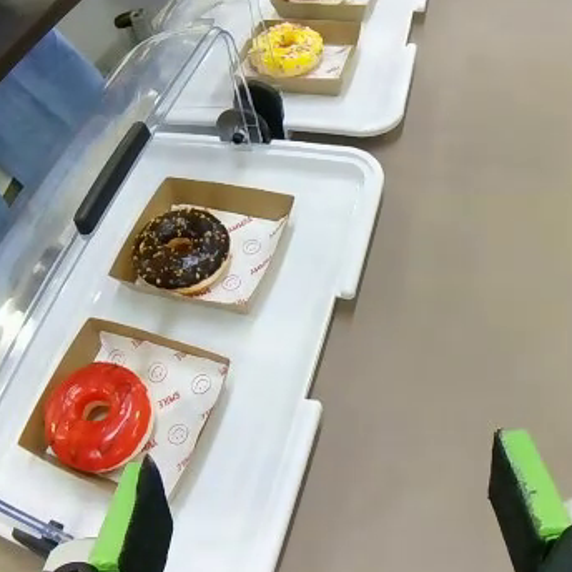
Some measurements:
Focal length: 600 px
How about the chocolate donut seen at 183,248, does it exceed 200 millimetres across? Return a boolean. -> false
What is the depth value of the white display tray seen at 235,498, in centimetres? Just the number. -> 43.3
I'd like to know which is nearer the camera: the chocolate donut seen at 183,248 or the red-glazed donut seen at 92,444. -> red-glazed donut
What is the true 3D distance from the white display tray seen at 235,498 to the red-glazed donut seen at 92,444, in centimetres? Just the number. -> 11.7
